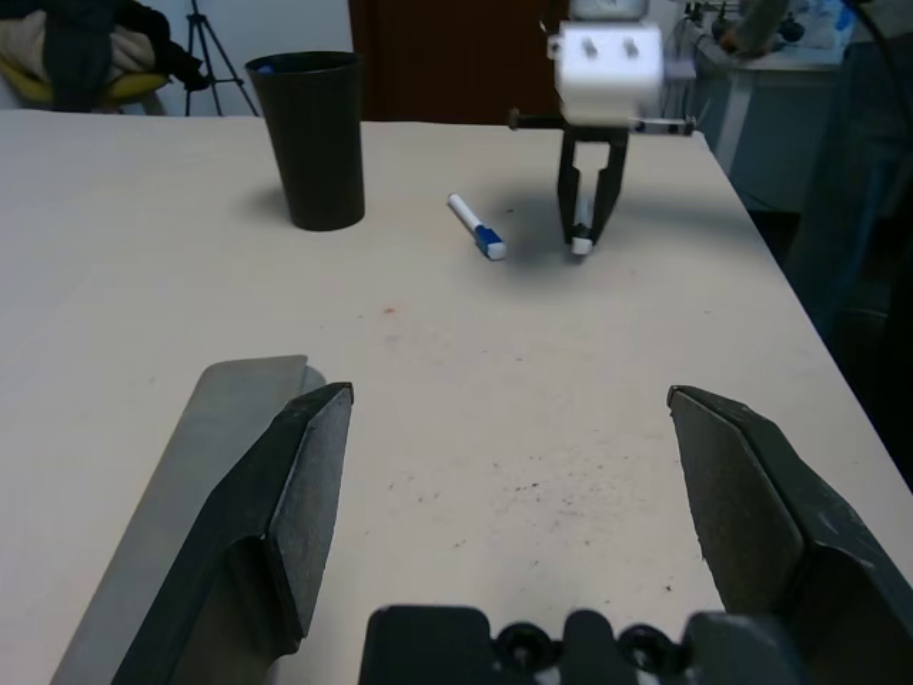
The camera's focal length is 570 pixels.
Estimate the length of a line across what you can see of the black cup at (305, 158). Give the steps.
Physical size ~ 13.1 cm
Edge pixels: (302, 53), (307, 229)
Size in the image = sqrt((307 - 302)**2 + (229 - 53)**2) = 176 px
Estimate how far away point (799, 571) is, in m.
0.073
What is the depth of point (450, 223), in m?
0.439
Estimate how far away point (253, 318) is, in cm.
33.6
